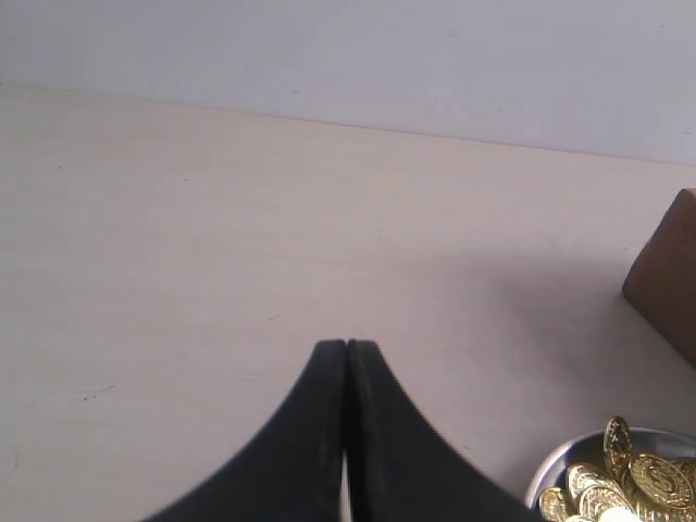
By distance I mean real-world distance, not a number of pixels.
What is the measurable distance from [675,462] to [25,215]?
1.593ft

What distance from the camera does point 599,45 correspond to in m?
0.62

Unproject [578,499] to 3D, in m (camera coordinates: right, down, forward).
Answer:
(0.119, 0.135, 0.278)

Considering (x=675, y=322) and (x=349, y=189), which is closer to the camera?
(x=675, y=322)

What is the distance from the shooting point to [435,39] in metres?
0.61

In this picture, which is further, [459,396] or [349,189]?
[349,189]

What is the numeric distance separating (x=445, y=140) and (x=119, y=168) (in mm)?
377

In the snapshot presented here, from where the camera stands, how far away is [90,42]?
60.2 cm

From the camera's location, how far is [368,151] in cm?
61.5

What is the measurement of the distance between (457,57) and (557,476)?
0.47 m

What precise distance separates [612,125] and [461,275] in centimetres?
37.8

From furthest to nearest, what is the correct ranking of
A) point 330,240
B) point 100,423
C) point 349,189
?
point 349,189, point 330,240, point 100,423

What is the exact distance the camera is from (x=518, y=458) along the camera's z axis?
31.2 cm

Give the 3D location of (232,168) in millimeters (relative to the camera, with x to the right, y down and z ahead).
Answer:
(-115, -70, 541)

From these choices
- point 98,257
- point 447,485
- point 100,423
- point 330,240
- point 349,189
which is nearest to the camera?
point 447,485

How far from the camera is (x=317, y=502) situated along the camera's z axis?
6.1cm

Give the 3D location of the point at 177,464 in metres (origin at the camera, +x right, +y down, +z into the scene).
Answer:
(-0.087, 0.118, 0.280)

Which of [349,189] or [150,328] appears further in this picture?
[349,189]

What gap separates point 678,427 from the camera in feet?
1.13

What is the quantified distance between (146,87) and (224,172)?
0.19 meters

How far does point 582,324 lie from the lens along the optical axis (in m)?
0.41

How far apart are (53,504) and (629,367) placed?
1.197ft

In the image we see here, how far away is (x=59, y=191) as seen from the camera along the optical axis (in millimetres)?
467
